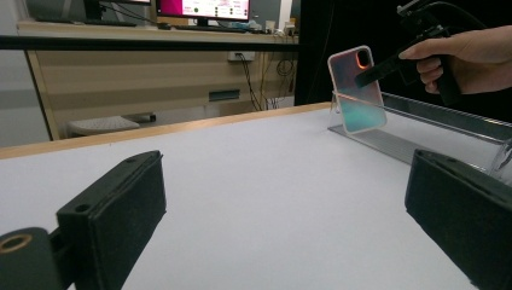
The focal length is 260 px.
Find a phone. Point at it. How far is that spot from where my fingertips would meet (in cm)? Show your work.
Where the fingertips would meet: at (278, 162), depth: about 11.4 cm
Phone: at (360, 102), depth: about 45.4 cm
Forward = object depth - fingertip depth = 45.4 - 11.4 = 34.0 cm
Right of the fingertips: about 17.1 cm
Down from the fingertips: about -8.2 cm
Distance = sqrt(forward^2 + right^2 + down^2) = sqrt(34.0^2 + 17.1^2 + (-8.2)^2) = 38.9 cm
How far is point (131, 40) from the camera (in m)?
0.97
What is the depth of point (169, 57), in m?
1.35
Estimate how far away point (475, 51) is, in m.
0.34
